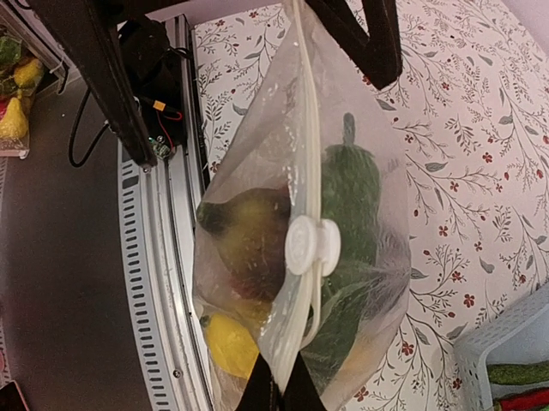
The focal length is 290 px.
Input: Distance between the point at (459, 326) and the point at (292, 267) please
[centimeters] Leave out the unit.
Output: 32.4
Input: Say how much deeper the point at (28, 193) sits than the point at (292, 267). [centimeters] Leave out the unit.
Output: 33.8
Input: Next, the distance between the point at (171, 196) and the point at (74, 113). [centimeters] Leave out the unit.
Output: 30.4
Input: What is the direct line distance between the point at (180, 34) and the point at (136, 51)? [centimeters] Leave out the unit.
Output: 21.3
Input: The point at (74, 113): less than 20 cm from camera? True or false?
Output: False
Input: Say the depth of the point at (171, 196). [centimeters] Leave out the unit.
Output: 37.0
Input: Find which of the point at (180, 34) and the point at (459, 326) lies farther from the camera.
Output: point at (180, 34)
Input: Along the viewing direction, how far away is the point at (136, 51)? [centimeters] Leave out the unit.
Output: 29.3
